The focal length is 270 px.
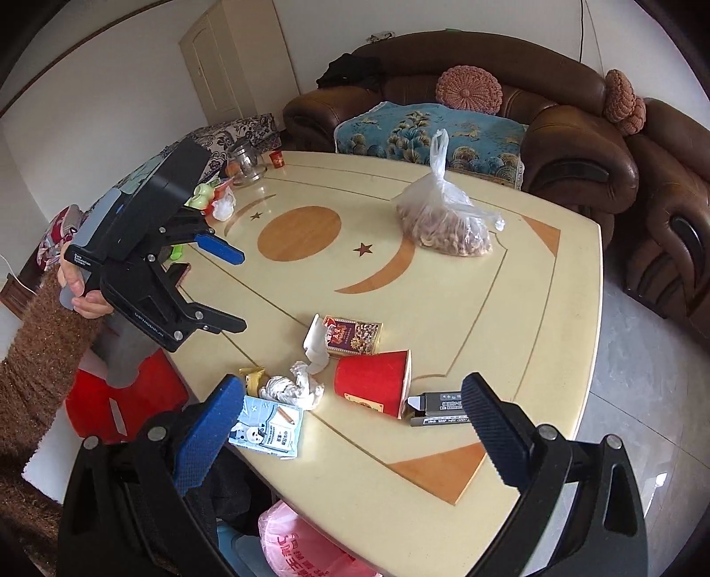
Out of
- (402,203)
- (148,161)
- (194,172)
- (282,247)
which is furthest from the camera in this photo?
(148,161)

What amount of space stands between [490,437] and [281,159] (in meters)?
1.006

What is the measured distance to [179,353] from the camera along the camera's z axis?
1.478 feet

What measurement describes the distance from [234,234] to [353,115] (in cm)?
112.3

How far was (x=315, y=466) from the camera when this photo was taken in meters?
0.295

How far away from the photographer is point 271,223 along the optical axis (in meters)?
0.646

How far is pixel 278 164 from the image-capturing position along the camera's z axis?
873 millimetres

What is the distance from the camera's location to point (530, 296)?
377 millimetres

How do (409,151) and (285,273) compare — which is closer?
(285,273)

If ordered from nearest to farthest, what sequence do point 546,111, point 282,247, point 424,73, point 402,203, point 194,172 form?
1. point 194,172
2. point 402,203
3. point 282,247
4. point 546,111
5. point 424,73

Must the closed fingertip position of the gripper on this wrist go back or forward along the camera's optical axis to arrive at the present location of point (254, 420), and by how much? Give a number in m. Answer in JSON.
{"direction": "forward", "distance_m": 0.153}

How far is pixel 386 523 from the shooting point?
0.773ft

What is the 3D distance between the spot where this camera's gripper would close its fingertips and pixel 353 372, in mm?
188

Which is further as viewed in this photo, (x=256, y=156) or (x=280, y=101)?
(x=280, y=101)

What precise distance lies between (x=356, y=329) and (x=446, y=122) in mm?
1116

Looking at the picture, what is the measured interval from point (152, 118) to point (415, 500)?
151.48 inches

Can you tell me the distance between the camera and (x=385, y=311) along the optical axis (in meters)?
0.420

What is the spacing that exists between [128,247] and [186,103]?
12.227 ft

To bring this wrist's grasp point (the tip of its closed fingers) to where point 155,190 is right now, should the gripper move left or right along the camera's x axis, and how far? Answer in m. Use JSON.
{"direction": "left", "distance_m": 0.110}

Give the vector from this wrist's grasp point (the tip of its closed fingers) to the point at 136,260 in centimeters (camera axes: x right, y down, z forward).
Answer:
(-15.8, -6.5, 2.3)

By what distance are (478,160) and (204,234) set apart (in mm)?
994

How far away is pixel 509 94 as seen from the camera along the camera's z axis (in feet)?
3.041

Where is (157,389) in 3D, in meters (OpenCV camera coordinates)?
(-0.608, 0.281, 0.663)

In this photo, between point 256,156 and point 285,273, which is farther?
point 256,156

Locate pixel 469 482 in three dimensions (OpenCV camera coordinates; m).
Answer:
(0.139, 0.215, 0.245)

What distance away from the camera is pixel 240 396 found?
10.8cm

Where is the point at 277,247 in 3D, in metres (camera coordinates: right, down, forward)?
(-0.163, -0.115, 0.578)
